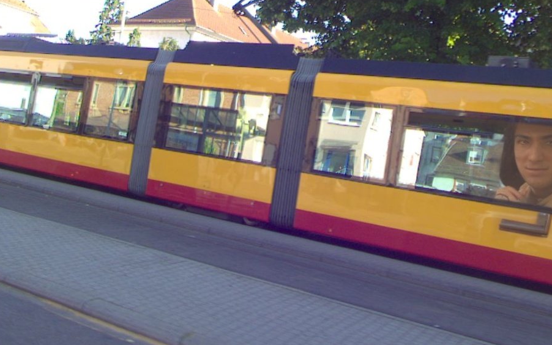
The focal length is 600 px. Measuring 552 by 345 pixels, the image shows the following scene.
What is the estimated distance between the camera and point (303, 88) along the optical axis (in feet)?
35.9

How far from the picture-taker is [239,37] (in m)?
54.8

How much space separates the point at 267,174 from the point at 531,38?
7993mm

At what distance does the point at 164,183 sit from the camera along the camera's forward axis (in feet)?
40.0

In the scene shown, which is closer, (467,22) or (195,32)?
(467,22)

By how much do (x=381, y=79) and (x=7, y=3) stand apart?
165ft

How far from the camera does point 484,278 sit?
10342mm

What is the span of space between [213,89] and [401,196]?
4.18 meters

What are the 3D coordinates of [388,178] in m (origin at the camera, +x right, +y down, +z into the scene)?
(1.82, 0.08, 10.05)

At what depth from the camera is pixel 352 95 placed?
412 inches

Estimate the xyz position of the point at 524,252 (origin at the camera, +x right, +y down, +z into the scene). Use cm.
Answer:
(358, 111, 909)

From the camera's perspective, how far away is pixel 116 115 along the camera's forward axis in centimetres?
1311

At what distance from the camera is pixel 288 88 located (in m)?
11.0

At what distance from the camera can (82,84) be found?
16.5 m

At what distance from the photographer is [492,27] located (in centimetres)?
1489

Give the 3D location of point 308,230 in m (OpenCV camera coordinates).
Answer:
(0.55, 0.96, 10.64)

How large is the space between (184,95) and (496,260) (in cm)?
840

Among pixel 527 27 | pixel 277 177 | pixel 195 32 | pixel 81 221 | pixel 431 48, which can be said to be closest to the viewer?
pixel 81 221

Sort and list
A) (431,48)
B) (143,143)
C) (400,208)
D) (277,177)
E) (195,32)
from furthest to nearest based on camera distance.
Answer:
(195,32), (431,48), (143,143), (277,177), (400,208)

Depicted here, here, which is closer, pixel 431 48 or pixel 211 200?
pixel 211 200

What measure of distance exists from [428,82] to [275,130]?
2836 millimetres

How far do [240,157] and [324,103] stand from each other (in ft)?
12.4

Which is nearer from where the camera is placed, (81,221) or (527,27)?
(81,221)
